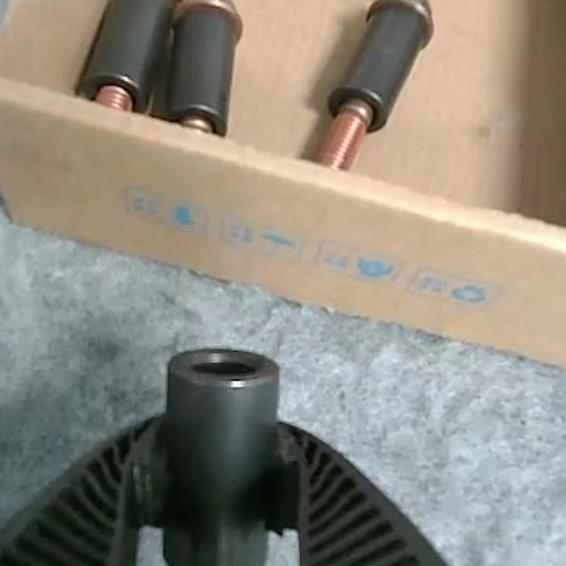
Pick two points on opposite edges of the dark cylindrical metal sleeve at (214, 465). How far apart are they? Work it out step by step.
True size ~ 1.8 cm
Opposite edges: (167, 465), (274, 465)
Apparent size = 274 - 167 = 107 px
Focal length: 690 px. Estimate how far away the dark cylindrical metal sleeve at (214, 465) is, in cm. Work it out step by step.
Distance = focal length * true size / apparent size = 690 * 1.8 / 107 = 11.6 cm
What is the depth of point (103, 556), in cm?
9.1
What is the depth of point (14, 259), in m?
0.174
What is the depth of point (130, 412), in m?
0.161
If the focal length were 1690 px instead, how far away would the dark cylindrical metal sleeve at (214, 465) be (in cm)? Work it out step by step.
Distance = focal length * true size / apparent size = 1690 * 1.8 / 107 = 28.4 cm
